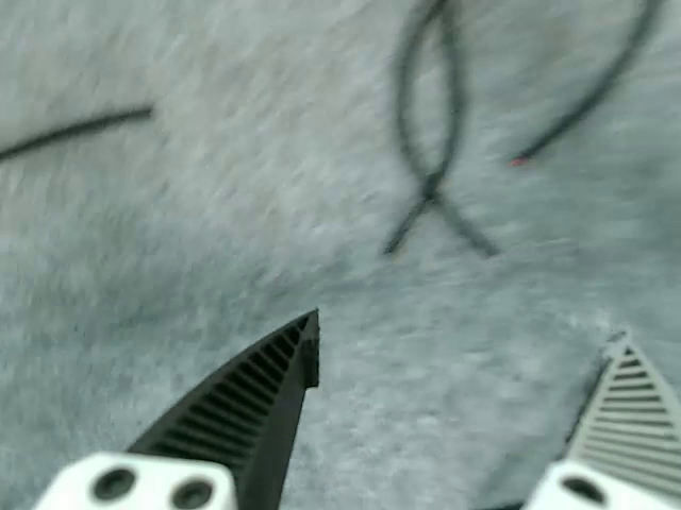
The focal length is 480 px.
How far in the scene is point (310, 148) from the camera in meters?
0.203

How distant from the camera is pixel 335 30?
207 millimetres

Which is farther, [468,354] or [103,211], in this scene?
[103,211]

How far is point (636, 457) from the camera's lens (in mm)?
80

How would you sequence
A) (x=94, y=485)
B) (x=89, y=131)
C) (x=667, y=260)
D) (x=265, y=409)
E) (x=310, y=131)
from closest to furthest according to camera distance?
(x=94, y=485) < (x=265, y=409) < (x=667, y=260) < (x=310, y=131) < (x=89, y=131)

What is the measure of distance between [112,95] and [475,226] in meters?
0.175

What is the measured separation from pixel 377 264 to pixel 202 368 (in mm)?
85

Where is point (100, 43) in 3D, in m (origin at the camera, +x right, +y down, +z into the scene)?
(-0.114, -0.101, 0.230)

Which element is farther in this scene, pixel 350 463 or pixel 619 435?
pixel 350 463

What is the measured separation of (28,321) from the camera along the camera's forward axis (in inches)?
8.70

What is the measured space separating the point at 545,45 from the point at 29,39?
242 mm

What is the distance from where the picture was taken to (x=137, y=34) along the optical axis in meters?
0.226

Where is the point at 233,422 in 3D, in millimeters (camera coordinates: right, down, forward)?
(-19, 31, 88)

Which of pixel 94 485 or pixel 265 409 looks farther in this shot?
pixel 265 409

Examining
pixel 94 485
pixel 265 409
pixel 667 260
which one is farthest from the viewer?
pixel 667 260

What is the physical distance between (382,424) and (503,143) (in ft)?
0.387

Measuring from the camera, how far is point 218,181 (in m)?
0.210

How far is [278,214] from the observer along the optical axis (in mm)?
202

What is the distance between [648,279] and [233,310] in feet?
0.520

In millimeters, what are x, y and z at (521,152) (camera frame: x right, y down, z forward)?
(70, -40, 186)

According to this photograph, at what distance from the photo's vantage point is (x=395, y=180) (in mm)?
194

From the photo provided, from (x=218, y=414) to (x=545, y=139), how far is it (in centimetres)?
15.7

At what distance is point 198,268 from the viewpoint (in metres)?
0.207
